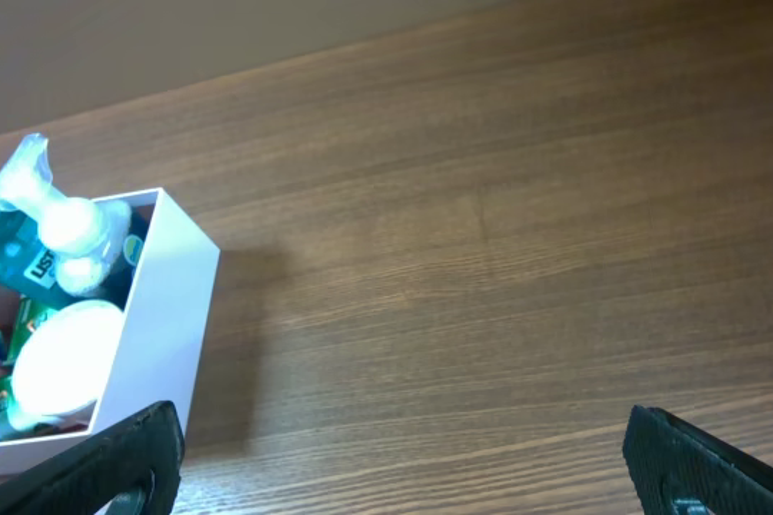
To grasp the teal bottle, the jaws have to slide left.
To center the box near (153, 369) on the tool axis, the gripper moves 0.183 m left and 0.134 m down.
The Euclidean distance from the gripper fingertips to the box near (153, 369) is 0.293 m.
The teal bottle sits 0.321 m from the camera.
